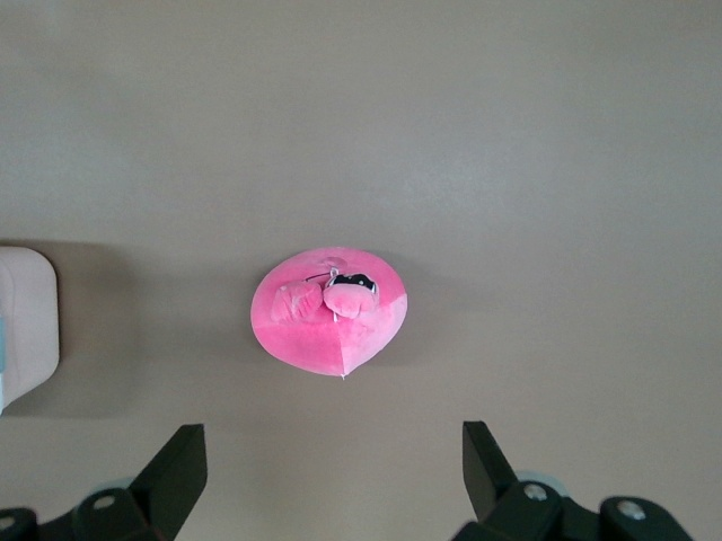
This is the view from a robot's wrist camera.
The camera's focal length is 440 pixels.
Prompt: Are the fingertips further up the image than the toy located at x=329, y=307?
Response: No.

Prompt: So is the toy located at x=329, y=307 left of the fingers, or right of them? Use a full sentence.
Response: Aligning the TCP with the toy located at x=329, y=307 requires a shift to the left.

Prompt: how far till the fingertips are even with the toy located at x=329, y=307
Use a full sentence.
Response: To be level with the toy located at x=329, y=307, the gripper must still advance 27.8 centimetres.

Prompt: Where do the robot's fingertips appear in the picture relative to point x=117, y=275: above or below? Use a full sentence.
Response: In the picture, the robot's fingertips are below point x=117, y=275.

